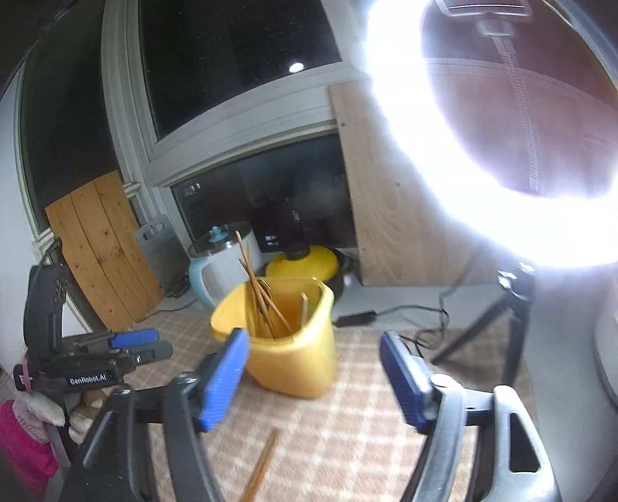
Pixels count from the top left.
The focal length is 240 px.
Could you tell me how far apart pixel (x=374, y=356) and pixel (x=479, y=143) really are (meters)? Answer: About 0.407 m, straight-line.
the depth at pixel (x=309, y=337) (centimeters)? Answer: Close to 22.9 cm.
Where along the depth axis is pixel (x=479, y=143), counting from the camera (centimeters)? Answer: The camera is 29.1 cm from pixel (x=479, y=143).
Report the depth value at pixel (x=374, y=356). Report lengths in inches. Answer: Its depth is about 13.4 in.
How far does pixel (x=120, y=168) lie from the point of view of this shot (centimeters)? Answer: I'd say 55.3 cm.
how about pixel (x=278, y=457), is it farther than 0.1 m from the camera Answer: Yes
